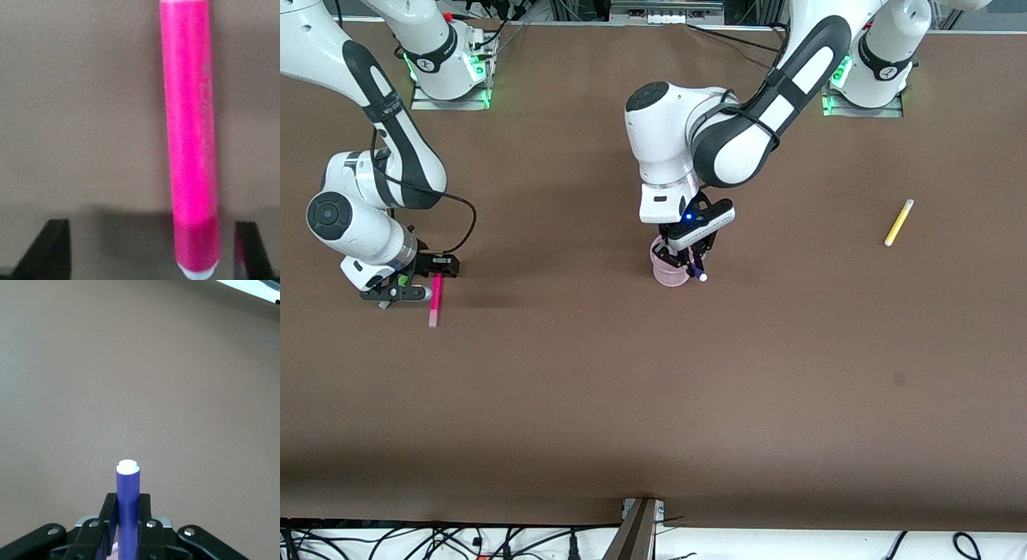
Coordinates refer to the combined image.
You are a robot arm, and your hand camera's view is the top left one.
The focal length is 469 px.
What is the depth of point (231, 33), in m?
0.154
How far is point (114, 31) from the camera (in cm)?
15.5
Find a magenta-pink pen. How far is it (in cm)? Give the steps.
Position in the image: (191, 111)
Edges: (163, 81), (211, 78)
Span in the image = √((211 − 163)² + (81 − 78)²) = 48 px
Real span ≈ 1.5 cm
Depth = focal length × real span / span in the image = 469 × 1.5 / 48 = 14.7 cm
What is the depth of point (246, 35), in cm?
15.4
